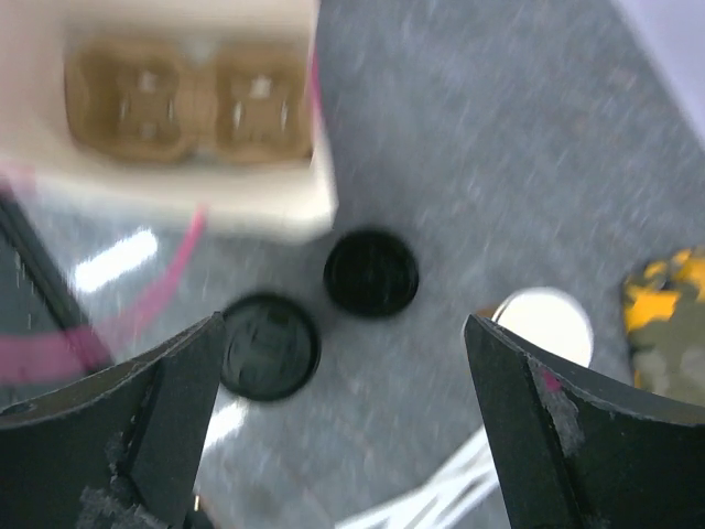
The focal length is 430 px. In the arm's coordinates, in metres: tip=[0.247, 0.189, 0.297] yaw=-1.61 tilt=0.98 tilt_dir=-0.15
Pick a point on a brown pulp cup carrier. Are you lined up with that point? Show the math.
Brown pulp cup carrier: at (260, 85)
Going straight down, the gripper lands at: (307, 318)
Error right in the picture ≈ -0.043 m
Error up in the picture ≈ 0.217 m
Picture right, in the arm's axes = (cos(yaw), sin(yaw)) = (cos(-1.61), sin(-1.61)) = (-0.039, -0.999)
Picture up, in the arm's axes = (-sin(yaw), cos(yaw)) = (0.999, -0.039)
Move = error right * picture right + error up * picture up = -0.043 * (-0.039, -0.999) + 0.217 * (0.999, -0.039) = (0.218, 0.034) m
Target = tip + move = (0.247, 0.189) + (0.218, 0.034) = (0.465, 0.223) m
Length of the move = sqrt(0.218^2 + 0.034^2) = 0.221 m
Lined up (within 0.02 m)? 0.221 >= 0.02, so no
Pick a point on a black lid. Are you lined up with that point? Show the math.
Black lid: at (370, 276)
Going straight down, the gripper lands at: (307, 318)
Error right in the picture ≈ 0.067 m
Error up in the picture ≈ 0.040 m
Picture right, in the arm's axes = (cos(yaw), sin(yaw)) = (cos(-1.61), sin(-1.61)) = (-0.039, -0.999)
Picture up, in the arm's axes = (-sin(yaw), cos(yaw)) = (0.999, -0.039)
Move = error right * picture right + error up * picture up = 0.067 * (-0.039, -0.999) + 0.040 * (0.999, -0.039) = (0.037, -0.068) m
Target = tip + move = (0.247, 0.189) + (0.037, -0.068) = (0.284, 0.121) m
Length of the move = sqrt(0.037^2 + (-0.068)^2) = 0.077 m
Lined up (within 0.02 m)? 0.077 >= 0.02, so no
